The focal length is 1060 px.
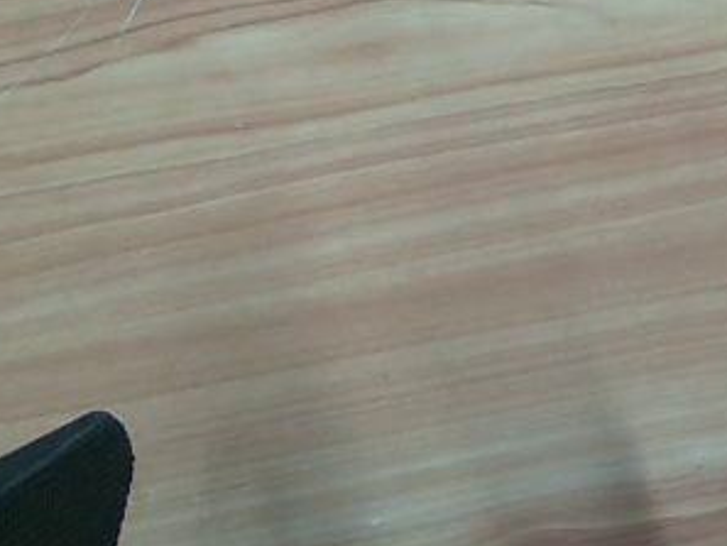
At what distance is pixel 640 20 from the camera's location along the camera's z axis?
0.764 feet

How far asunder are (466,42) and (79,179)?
0.278ft

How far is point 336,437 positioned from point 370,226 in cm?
4.3

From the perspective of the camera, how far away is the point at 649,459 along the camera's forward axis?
190mm

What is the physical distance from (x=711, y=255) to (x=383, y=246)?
6.7cm

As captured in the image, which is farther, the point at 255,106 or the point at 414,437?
the point at 255,106

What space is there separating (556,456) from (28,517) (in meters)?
0.100

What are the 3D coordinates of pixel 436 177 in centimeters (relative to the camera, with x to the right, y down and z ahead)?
(1.5, -1.9, 21.3)

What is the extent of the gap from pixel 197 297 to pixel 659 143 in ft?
0.330

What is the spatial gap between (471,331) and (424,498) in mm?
33

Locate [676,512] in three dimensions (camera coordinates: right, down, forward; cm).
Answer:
(5.7, 4.4, 18.6)

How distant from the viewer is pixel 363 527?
0.601ft

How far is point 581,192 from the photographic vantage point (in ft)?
0.700

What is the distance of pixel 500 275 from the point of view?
0.205m

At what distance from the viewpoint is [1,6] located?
22.7cm

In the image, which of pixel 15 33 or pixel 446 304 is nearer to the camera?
pixel 446 304

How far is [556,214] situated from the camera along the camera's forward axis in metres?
0.211

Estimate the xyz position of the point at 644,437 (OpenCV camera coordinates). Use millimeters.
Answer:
(53, 31, 191)

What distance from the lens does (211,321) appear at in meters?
0.199

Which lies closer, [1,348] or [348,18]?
[1,348]

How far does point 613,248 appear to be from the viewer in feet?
0.683
